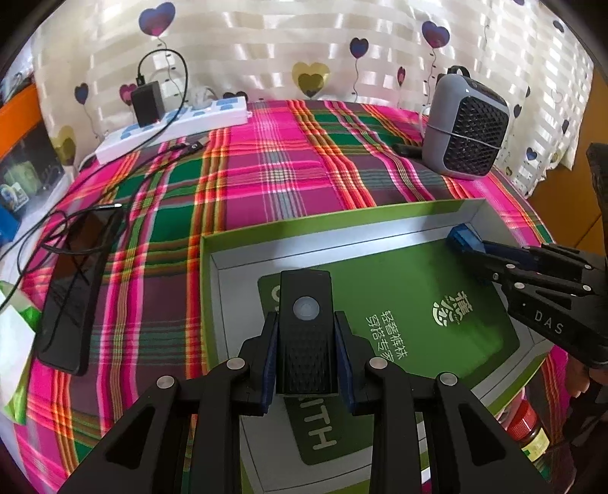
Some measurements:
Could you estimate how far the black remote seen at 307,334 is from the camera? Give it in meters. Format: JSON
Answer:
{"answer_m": 0.105}
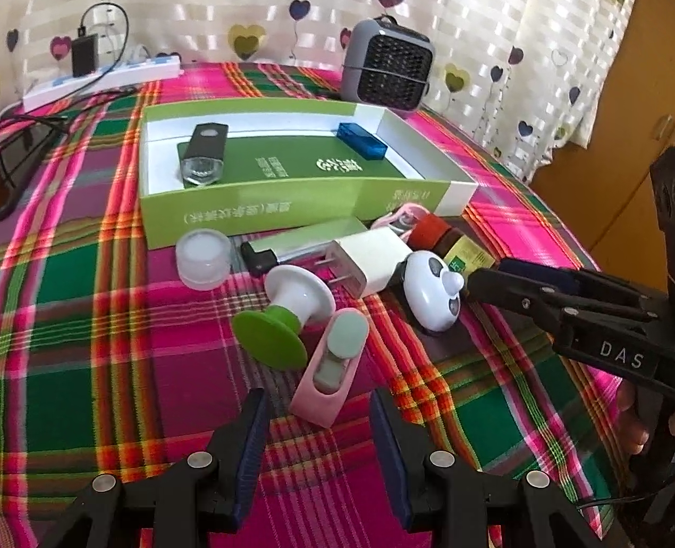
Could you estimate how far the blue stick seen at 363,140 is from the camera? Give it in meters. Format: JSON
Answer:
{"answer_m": 0.284}
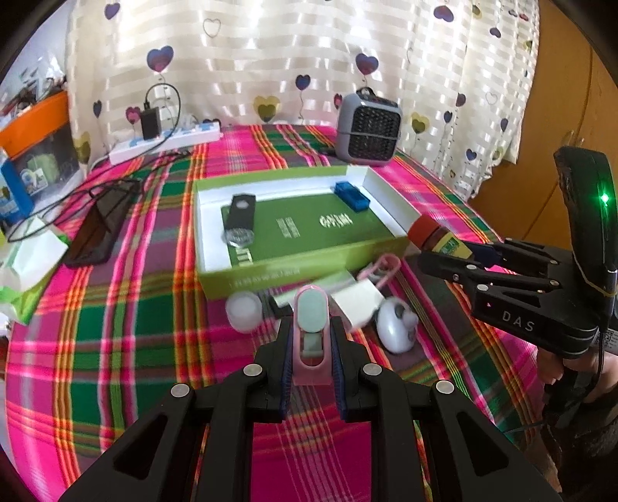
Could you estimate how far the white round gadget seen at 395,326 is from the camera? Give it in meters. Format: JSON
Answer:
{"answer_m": 0.164}
